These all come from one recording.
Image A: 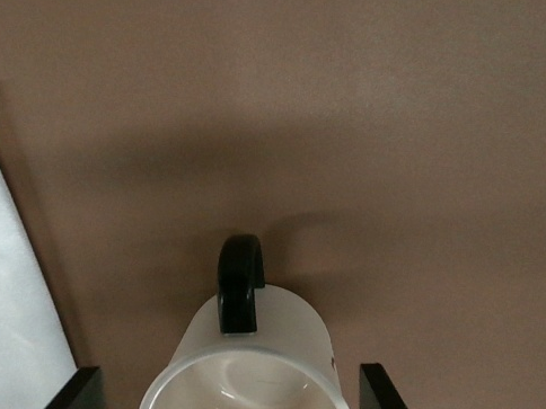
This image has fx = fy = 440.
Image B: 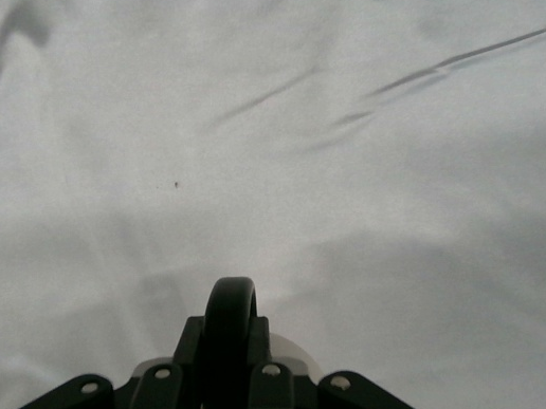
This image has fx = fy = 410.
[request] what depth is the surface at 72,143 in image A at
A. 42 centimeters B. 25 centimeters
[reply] B
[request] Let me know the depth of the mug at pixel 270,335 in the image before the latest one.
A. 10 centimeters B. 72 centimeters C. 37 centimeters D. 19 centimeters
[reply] D
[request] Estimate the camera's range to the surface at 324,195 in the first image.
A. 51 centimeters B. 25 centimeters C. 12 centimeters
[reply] B
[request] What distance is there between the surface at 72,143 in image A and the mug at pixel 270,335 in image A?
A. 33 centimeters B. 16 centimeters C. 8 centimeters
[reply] B
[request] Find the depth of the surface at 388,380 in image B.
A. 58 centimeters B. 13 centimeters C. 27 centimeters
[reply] C
